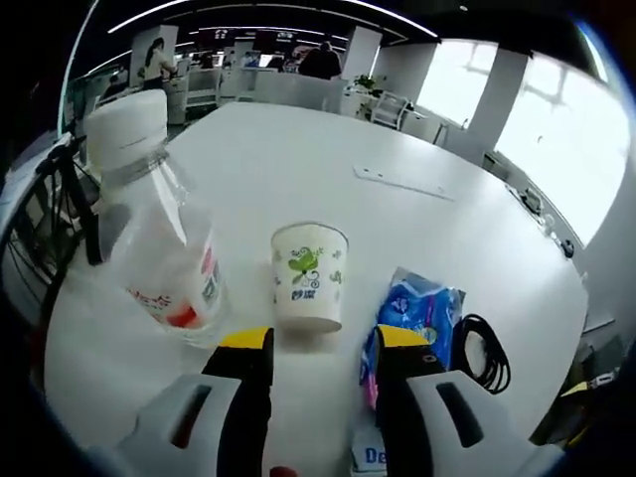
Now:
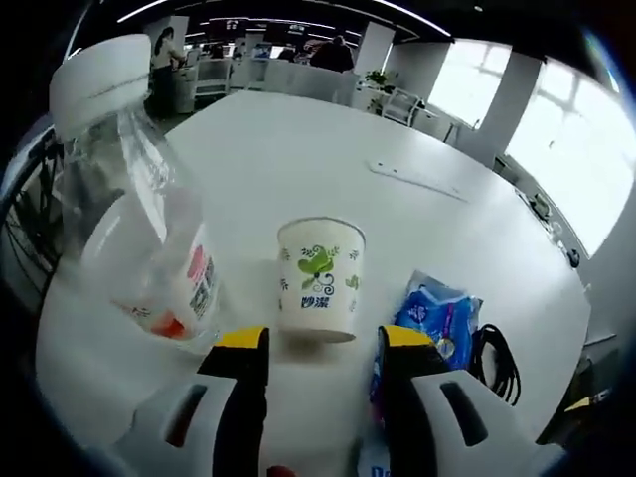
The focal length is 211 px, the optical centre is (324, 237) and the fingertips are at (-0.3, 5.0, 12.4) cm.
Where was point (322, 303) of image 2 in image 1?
[309, 295]
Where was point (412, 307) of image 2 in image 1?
[395, 300]
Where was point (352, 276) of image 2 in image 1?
[335, 272]
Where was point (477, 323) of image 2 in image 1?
[461, 314]
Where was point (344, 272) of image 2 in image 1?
[328, 269]
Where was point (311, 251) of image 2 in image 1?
[299, 252]
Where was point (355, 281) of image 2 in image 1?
[338, 276]
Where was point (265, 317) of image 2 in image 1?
[262, 309]
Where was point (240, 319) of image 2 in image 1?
[240, 314]
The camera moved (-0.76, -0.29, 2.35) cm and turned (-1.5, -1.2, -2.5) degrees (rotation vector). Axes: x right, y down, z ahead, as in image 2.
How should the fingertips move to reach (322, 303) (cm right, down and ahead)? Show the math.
In image 1: (309, 295)
Lens distortion: small
With the camera's turn undone = (309, 295) rotated by (1.5, 1.2, 2.5) degrees = (311, 288)
Disparity in y = 288 - 303 = -15 px
Pixels from centre = 288 - 237 = 51 px
Depth = (focal length * move down - pixels from centre * move ahead) / disparity = (211 * (-0.29) - 51 * 2.35) / (-15) = (-61.19 - 119.85) / (-15) = -181.04 / (-15) = 12.1 cm
Right of the camera ~ -0.1 cm
Down from the camera ~ 4.0 cm
From the fingertips = (right, down, depth) - fingertips = (-0.1, 4.0, 12.1) - (-0.3, 5.0, 12.4) = (0.2, -1.0, -0.3) cm
Between the fingers? maybe
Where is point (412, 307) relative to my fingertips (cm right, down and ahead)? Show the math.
In image 1: (395, 300)
Lens distortion: too large to triangulate
Estimated depth ~ 16.4 cm
Right of the camera ~ 7.7 cm
Down from the camera ~ 6.1 cm
From the fingertips = (right, down, depth) - fingertips = (7.7, 6.1, 16.4) - (-0.3, 5.0, 12.4) = (8.0, 1.1, 4.0) cm
Between the fingers? no
